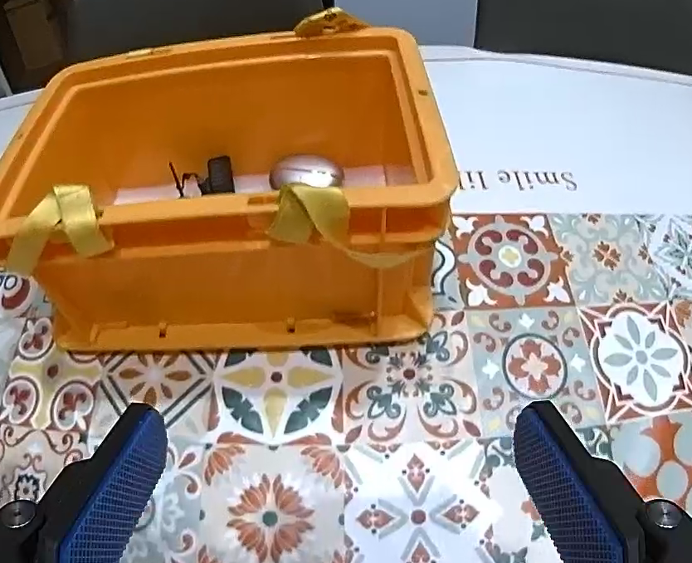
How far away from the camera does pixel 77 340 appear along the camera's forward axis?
35.3 cm

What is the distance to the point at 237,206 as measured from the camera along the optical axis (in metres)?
0.249

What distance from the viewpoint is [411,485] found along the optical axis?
305mm

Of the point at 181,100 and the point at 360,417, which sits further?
the point at 181,100

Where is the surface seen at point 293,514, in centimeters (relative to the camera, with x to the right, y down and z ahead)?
(-3.2, 14.5, 29.6)

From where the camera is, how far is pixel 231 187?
40.9 cm

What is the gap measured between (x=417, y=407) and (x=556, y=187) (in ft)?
0.863

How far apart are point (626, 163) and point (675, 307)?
0.605 ft

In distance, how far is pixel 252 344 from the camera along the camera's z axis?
1.154 ft

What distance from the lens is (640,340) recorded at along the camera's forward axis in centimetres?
35.7

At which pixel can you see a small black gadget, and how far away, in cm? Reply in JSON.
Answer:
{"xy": [218, 175], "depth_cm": 41.5}

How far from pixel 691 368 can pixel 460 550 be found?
0.233 meters

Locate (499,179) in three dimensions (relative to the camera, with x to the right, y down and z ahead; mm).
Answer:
(146, -96, 464)

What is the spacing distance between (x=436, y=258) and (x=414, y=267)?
8.8 cm

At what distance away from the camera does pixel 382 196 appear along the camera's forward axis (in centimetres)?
25.0

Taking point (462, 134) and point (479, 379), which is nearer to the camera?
point (479, 379)

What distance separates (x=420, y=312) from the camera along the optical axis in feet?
1.150

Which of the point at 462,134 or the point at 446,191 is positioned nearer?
the point at 446,191

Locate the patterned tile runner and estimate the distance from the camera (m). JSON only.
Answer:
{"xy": [640, 350], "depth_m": 0.352}
